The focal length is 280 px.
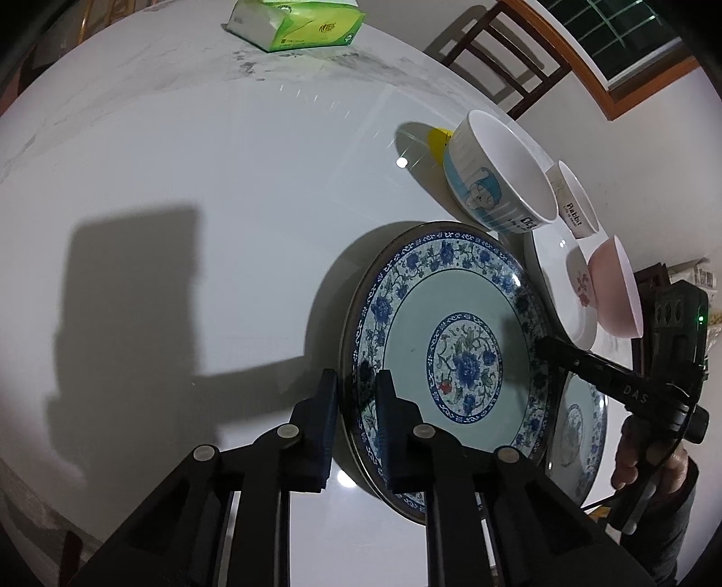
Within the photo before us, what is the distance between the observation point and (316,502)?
0.114 meters

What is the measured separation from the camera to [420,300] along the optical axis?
0.524 ft

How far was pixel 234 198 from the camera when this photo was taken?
136 mm

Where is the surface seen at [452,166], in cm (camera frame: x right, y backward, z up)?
(7.0, -18.2, 10.6)

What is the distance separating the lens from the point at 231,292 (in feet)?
0.410

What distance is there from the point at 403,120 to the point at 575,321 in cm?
29.4

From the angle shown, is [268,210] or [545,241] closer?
[268,210]

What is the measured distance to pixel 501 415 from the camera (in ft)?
0.554

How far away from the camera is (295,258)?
0.143m

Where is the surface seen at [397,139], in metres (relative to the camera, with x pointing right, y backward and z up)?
(0.033, -0.210, 0.146)

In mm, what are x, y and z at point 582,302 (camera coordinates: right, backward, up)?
(285, -270, 5)

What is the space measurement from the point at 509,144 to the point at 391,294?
0.205 meters

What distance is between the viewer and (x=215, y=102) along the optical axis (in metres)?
0.145

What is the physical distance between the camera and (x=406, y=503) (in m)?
0.111

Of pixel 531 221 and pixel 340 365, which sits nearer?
pixel 340 365

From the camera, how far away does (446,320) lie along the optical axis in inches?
6.56

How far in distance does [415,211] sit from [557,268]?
0.725 ft

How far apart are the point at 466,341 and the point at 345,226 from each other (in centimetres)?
10.5

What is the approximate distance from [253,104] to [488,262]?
0.708 feet

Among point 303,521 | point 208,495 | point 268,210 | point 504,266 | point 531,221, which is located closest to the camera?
point 208,495

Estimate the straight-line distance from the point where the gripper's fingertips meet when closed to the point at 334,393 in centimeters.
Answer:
3.1

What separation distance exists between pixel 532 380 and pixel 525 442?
0.051m

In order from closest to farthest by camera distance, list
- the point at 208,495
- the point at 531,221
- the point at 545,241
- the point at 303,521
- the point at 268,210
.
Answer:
the point at 208,495 < the point at 303,521 < the point at 268,210 < the point at 531,221 < the point at 545,241

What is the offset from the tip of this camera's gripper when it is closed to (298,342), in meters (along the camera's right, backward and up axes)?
(-0.030, -0.003, 0.018)

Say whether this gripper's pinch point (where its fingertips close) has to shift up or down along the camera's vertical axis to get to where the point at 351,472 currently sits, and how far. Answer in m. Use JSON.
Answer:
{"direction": "down", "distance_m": 0.051}

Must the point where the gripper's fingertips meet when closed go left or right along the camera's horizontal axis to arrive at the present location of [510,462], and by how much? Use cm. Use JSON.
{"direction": "right", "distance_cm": 4.2}

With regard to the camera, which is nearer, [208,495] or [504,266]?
[208,495]
